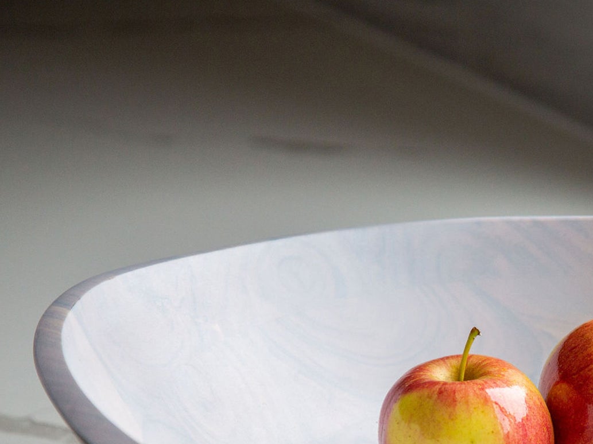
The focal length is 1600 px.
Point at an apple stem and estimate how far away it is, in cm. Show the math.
Location: (467, 352)
Opposite edges: (458, 380), (475, 327)
Size in pixels = sqrt((475 - 458)^2 + (380 - 327)^2) = 56 px
Real size ≈ 2.4 cm
Depth = focal length * real size / size in pixels = 1600 * 2.4 / 56 = 68.6 cm
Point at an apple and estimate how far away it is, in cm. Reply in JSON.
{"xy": [466, 439], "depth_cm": 65.1}
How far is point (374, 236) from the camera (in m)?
0.80
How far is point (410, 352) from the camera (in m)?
0.80
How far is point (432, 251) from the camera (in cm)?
80.5
